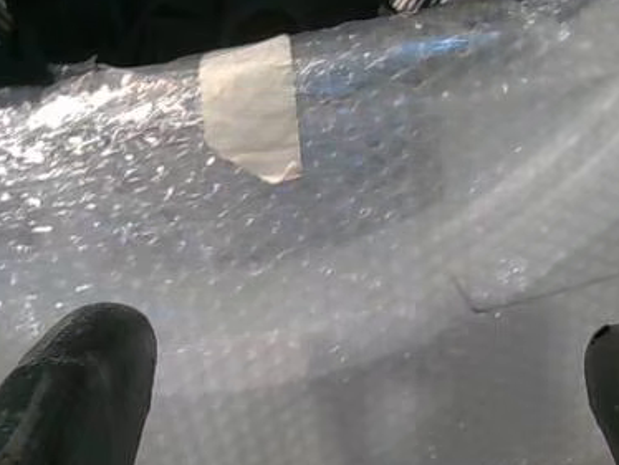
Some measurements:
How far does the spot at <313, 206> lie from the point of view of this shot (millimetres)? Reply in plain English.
The depth of the spot at <313, 206> is 251 millimetres.
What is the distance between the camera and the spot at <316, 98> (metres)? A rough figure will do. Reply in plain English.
Relative to the camera, the spot at <316, 98> sits at a depth of 0.24 metres.
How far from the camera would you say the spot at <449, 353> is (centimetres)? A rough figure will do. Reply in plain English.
Relative to the camera, the spot at <449, 353> sits at a depth of 28 centimetres.
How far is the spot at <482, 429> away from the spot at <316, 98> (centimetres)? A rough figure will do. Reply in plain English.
Going straight from the spot at <482, 429> to the spot at <316, 98> covers 17 centimetres.
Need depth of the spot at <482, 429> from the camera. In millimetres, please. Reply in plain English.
The spot at <482, 429> is at a depth of 306 millimetres.
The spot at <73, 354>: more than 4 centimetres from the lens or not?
yes
